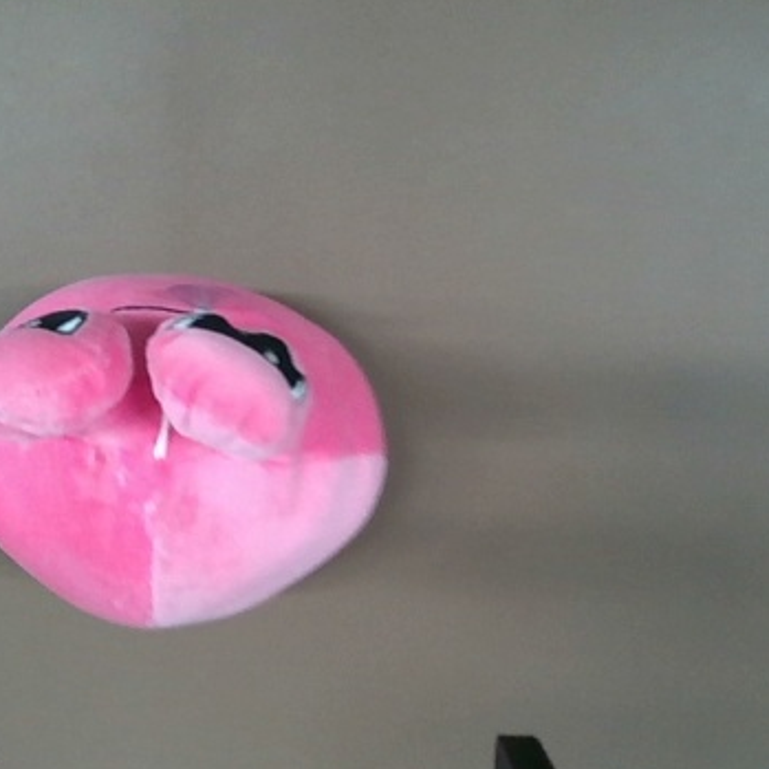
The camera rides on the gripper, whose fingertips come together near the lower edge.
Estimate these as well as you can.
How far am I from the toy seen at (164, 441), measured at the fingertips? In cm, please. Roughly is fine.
15
